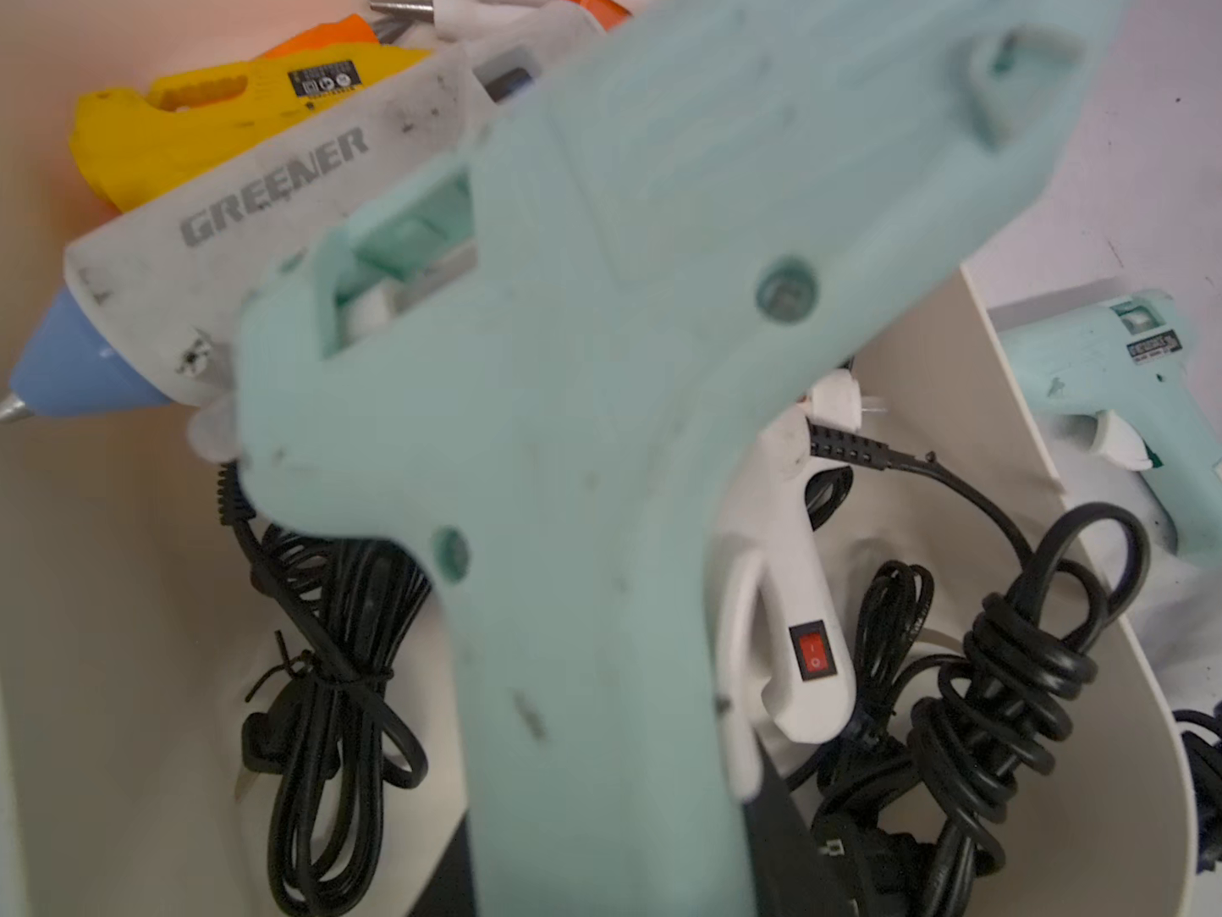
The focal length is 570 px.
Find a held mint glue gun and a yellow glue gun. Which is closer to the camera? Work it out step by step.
Held mint glue gun: at (616, 296), depth: about 5.6 cm
Yellow glue gun: at (201, 123), depth: about 15.9 cm
Compare the depths: 5.6 < 15.9
Closer: held mint glue gun
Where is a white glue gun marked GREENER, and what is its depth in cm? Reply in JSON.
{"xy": [273, 199], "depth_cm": 12.1}
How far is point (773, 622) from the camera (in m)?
0.172
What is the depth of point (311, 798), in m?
0.154
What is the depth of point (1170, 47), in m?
0.300
